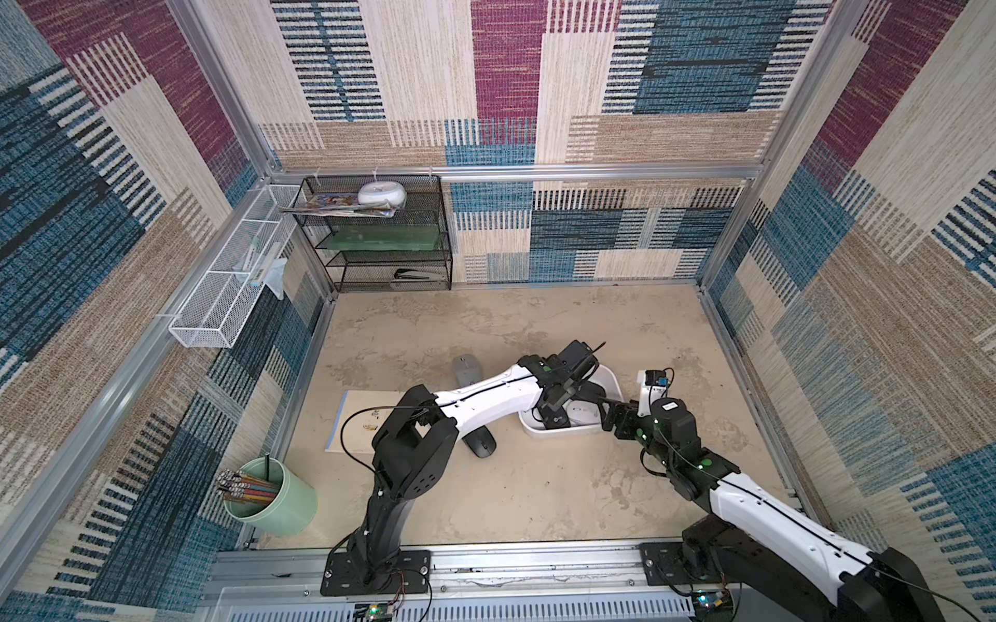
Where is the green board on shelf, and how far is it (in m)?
(381, 238), 0.986 m
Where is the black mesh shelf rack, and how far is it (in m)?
(389, 231), 1.092 m
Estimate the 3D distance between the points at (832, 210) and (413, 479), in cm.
92.2
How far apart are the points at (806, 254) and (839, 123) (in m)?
0.254
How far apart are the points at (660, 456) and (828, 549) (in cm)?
25.0
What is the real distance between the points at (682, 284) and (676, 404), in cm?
69.7
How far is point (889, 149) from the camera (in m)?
0.663
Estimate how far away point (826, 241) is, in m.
0.799
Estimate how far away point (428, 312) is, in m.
1.172
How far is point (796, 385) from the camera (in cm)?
89.4
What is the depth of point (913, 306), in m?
0.631
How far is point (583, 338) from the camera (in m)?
1.120
